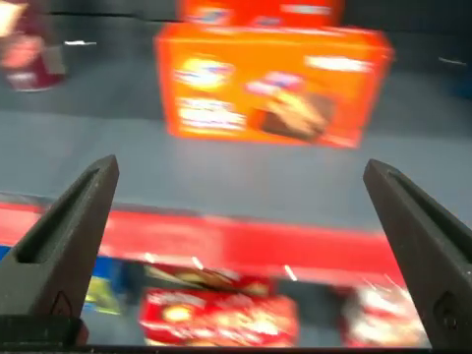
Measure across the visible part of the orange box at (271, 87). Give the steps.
True size ≈ 10.8 cm
Endpoints: (269, 142), (274, 28)
Size in pixels = √((274 - 269)² + (142 - 28)²) = 114 px
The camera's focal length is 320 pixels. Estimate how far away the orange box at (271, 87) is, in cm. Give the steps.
Depth = focal length · true size / size in pixels = 320 · 10.8 / 114 = 30.3 cm
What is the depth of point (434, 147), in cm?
33.2
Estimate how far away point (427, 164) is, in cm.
31.2
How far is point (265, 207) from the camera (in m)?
0.27
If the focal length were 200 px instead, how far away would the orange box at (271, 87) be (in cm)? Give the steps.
Depth = focal length · true size / size in pixels = 200 · 10.8 / 114 = 18.9 cm
